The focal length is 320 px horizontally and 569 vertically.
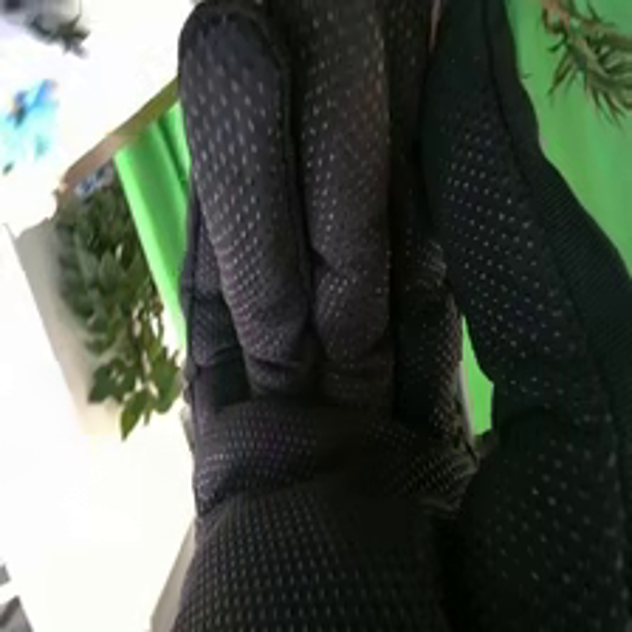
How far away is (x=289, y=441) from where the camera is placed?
8.2cm

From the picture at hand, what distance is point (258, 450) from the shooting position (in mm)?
82

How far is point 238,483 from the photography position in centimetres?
8.3

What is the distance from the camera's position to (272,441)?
82 millimetres

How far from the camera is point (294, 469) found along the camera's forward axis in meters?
0.081
